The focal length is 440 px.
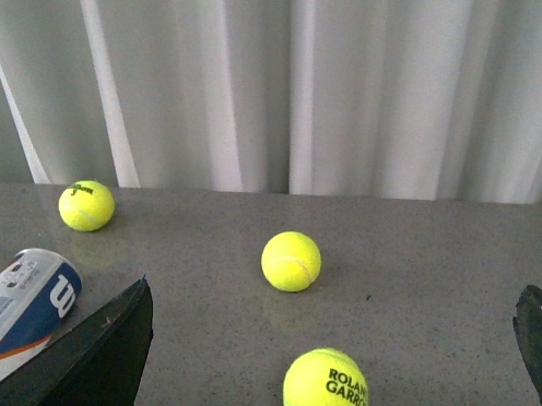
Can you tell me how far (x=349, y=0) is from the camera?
0.543 meters

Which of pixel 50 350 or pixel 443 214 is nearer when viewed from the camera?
pixel 50 350

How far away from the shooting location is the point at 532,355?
0.296 ft

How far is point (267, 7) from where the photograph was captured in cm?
57.4

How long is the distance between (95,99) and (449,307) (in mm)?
579

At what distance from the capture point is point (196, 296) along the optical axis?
50.4cm

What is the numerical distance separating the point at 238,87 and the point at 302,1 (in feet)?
0.469

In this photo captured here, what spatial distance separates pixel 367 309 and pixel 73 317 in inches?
12.66

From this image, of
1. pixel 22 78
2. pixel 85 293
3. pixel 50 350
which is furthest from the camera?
pixel 22 78

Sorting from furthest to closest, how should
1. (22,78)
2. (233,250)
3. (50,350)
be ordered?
(22,78), (233,250), (50,350)

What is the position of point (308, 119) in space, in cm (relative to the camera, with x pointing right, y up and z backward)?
(5.5, 12.1, -62.7)

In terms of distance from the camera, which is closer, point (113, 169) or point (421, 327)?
point (421, 327)

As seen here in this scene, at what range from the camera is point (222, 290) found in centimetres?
51.0

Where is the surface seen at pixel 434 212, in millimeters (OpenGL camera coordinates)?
(249, -14, -653)

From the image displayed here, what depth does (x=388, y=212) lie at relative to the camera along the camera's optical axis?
0.654 m

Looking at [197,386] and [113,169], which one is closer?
[197,386]

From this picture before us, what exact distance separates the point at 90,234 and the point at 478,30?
594 millimetres

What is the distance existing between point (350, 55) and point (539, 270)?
371 millimetres

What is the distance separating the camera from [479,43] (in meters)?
0.567

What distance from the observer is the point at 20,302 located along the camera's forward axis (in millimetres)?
406

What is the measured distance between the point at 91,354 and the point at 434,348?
42.1 centimetres

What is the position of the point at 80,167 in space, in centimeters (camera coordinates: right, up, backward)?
(-32.3, 6.0, -74.9)

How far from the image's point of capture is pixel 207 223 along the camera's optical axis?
63.5cm
